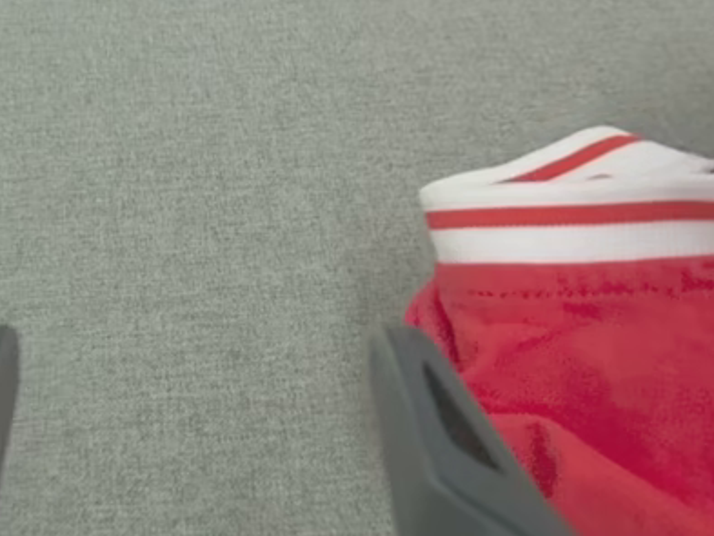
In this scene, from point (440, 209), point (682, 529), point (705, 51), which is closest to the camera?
point (682, 529)

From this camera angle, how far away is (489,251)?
0.529 feet

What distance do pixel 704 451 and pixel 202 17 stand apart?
0.20 m

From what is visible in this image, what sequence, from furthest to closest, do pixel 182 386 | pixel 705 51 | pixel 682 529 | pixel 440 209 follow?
1. pixel 705 51
2. pixel 182 386
3. pixel 440 209
4. pixel 682 529

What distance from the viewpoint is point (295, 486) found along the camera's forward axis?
0.612 feet

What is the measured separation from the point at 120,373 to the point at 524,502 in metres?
0.13

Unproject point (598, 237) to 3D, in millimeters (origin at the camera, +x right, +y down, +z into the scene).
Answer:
(39, -5, 157)

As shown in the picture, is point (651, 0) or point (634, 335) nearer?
point (634, 335)

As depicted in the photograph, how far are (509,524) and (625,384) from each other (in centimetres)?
8.2

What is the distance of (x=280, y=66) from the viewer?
0.27m

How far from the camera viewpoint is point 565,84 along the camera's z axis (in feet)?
0.92

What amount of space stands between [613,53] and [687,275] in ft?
0.52

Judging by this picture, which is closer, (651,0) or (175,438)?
(175,438)

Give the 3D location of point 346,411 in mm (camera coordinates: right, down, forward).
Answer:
(-3, 31, 198)

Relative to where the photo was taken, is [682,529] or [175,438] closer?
[682,529]

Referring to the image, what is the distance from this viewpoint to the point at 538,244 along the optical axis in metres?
0.16

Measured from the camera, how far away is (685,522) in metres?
0.14

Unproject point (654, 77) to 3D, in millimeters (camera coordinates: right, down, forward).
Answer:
(87, -57, 287)

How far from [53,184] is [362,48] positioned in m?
0.11

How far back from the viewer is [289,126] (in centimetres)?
25.5

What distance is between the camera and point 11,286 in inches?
8.15

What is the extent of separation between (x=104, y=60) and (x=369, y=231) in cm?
10.4

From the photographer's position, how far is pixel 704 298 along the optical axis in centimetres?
15.4
